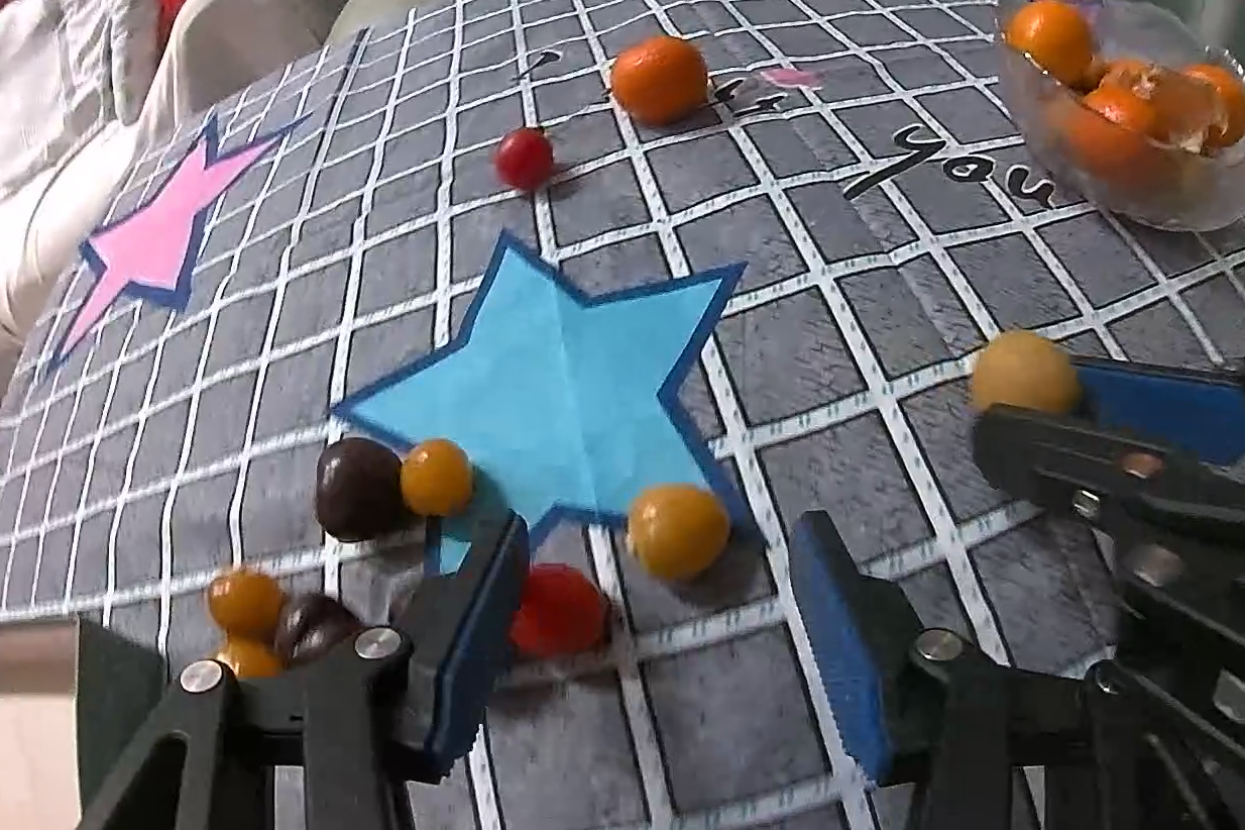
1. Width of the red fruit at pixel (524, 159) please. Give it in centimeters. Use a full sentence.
The width across the red fruit at pixel (524, 159) works out to 2.2 centimeters.
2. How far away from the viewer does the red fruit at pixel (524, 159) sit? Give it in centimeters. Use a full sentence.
In camera coordinates, the red fruit at pixel (524, 159) has a depth of 21.5 centimeters.
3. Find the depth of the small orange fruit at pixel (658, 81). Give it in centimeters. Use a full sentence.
The camera sees the small orange fruit at pixel (658, 81) at a depth of 21.9 centimeters.
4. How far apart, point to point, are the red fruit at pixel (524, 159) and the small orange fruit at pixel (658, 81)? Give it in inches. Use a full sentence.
Measured in 3D, the distance from the red fruit at pixel (524, 159) to the small orange fruit at pixel (658, 81) is 2.3 inches.
